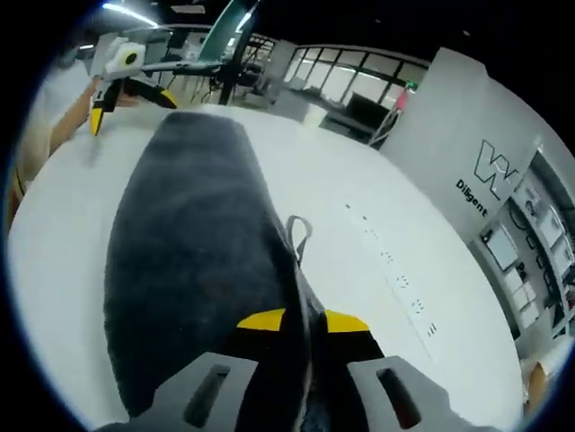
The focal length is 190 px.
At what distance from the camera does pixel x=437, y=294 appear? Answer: 23.8 centimeters
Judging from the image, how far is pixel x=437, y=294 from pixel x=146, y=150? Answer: 50.5 centimeters
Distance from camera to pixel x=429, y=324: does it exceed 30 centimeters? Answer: no
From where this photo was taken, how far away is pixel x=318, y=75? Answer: 424.0 centimeters
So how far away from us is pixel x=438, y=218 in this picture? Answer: 56.1 centimeters
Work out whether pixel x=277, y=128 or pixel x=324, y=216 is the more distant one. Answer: pixel x=277, y=128
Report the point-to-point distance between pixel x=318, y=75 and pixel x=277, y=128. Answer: 556.7 centimeters
